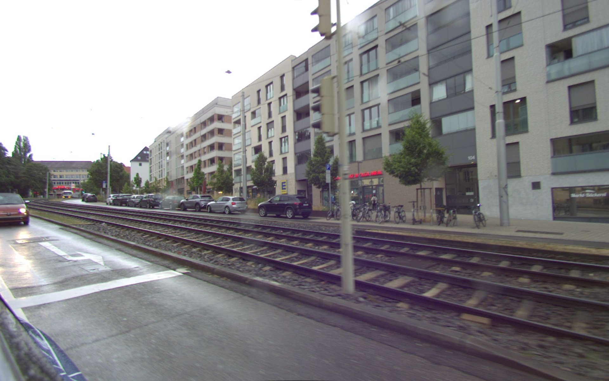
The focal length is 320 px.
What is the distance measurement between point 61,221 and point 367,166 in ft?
82.0

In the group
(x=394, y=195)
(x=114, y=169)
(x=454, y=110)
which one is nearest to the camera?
(x=454, y=110)

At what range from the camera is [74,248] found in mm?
7879

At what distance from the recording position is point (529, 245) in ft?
26.7

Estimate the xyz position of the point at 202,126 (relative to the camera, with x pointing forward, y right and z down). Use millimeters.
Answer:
(69463, -21355, -13469)

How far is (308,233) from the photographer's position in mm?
10609

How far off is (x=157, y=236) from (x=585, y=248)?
39.4ft

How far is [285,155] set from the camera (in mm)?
43509

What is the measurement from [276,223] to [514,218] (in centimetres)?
1303

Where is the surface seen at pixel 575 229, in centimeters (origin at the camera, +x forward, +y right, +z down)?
(1238, 1080, 151)

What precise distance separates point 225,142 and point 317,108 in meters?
63.6

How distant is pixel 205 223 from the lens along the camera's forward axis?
14799mm

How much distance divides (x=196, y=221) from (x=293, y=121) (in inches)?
1126

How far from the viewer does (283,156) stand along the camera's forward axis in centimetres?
4433

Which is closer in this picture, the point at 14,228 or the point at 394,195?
the point at 14,228

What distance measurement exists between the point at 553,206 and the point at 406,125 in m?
10.7

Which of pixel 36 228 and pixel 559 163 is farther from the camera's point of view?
pixel 559 163

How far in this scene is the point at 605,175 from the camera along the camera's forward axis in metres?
17.8

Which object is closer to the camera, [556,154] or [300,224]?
[300,224]

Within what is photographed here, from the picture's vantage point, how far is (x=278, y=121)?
4480 cm

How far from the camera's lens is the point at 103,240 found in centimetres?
905

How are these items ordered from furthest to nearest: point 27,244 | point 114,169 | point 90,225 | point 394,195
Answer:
point 114,169 > point 394,195 > point 90,225 > point 27,244

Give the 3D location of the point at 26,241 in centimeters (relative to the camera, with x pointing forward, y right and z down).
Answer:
(909, -787, 146)
